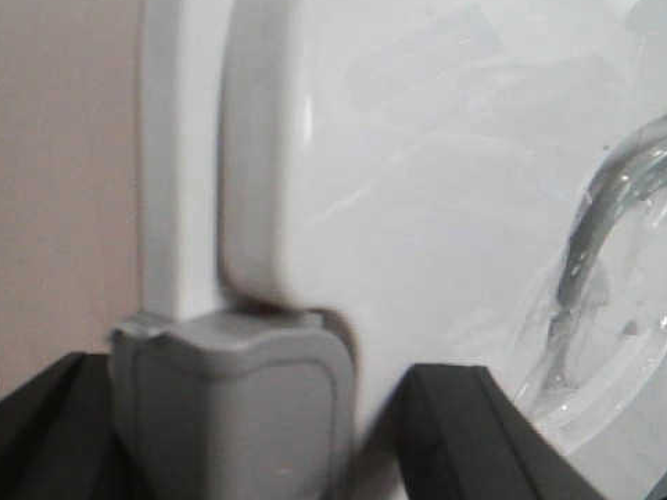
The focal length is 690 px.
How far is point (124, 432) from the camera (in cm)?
9.3
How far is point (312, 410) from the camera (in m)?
0.093
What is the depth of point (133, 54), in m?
0.083
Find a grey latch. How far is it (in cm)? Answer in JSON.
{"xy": [233, 417], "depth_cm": 8.5}
